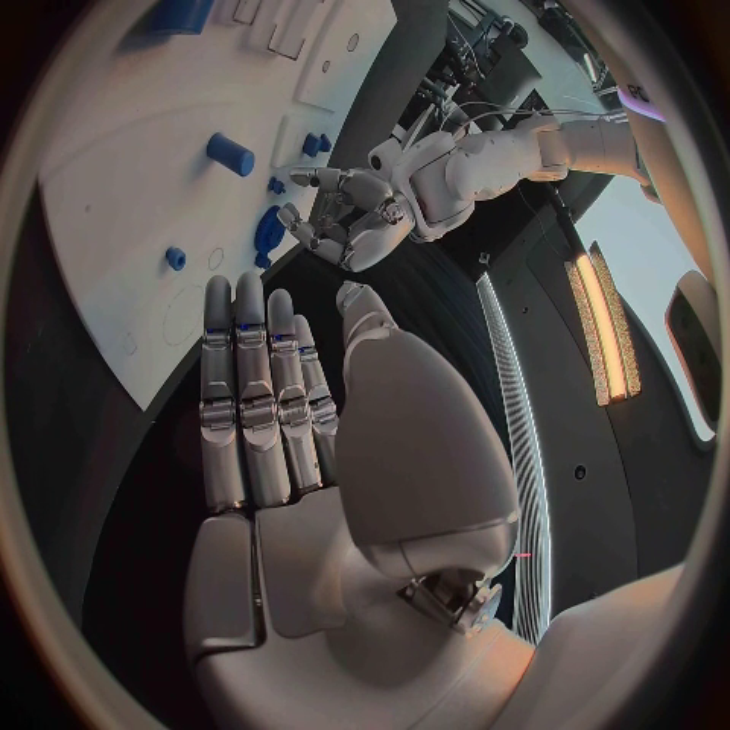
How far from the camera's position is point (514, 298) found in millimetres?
2151

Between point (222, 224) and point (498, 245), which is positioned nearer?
point (222, 224)

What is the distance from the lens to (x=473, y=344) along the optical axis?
1.963 meters

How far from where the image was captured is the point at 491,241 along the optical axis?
2539 millimetres

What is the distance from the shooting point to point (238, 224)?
0.194 m

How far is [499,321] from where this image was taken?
7.511 ft

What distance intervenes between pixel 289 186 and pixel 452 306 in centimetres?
209.7

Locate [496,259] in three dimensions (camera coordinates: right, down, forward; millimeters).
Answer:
(2168, -1335, 2650)

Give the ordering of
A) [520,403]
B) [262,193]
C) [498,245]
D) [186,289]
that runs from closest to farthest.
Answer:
1. [186,289]
2. [262,193]
3. [520,403]
4. [498,245]

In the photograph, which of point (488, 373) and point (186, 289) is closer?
point (186, 289)

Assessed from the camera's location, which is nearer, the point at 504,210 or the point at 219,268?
the point at 219,268

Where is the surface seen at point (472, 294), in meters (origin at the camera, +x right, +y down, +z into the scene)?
(1.597, -0.798, 2.582)

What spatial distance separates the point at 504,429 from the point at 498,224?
241.0 cm

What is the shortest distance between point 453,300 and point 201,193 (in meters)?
2.357

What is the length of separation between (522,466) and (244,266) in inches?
85.73

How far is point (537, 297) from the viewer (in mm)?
1839

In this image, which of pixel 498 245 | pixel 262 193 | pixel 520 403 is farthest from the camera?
pixel 498 245

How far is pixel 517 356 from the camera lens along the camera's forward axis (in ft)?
6.186

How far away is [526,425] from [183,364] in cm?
233.0

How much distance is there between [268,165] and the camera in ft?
0.586

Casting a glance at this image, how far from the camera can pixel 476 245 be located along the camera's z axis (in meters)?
2.645

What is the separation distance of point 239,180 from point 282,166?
6.4 centimetres

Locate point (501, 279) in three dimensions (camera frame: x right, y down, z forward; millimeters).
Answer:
(2061, -997, 2463)
